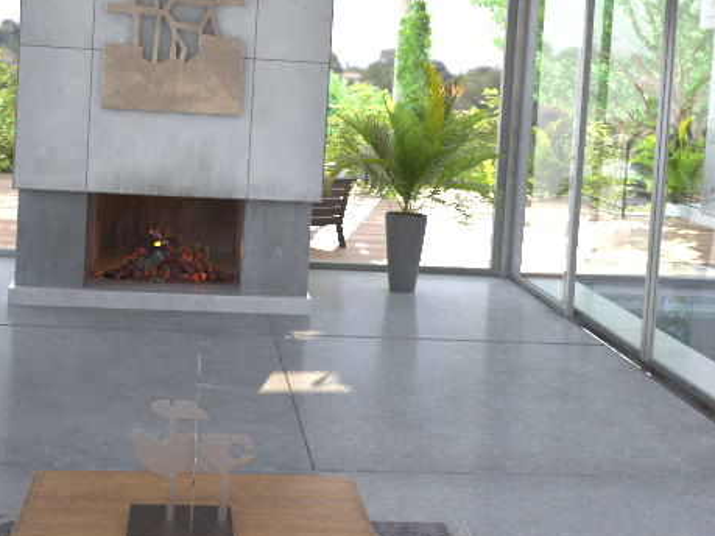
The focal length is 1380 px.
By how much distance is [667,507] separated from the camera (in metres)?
5.69

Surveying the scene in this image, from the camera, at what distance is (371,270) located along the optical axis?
11601 millimetres

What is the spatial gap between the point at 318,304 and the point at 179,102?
1.80m

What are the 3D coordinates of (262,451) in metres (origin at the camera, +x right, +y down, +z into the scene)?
(-0.42, 0.80, 6.15)

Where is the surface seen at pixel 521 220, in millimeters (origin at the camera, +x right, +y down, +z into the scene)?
(1350, -394, 11391)

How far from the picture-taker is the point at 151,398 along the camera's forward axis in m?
6.95

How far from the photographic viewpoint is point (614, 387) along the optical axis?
25.6ft

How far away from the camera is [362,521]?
13.8 ft

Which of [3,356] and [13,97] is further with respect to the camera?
[13,97]

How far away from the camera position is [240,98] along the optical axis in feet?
29.9

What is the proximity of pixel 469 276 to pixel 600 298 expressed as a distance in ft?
7.49

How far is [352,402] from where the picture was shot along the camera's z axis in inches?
280

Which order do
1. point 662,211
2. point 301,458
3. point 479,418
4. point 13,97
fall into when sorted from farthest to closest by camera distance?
point 13,97, point 662,211, point 479,418, point 301,458

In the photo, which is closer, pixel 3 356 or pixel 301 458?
pixel 301 458

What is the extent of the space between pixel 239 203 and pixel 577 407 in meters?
4.04

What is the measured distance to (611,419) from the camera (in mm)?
7062

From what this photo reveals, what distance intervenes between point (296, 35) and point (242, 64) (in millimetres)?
418

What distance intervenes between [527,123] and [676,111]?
128 inches

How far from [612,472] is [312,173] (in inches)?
150

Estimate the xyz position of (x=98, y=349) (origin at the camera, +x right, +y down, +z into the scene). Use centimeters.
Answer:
(-148, 46, 798)

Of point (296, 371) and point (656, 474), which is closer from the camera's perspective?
point (656, 474)

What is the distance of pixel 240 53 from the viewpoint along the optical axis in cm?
908

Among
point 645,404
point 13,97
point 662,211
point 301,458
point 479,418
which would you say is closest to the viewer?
point 301,458
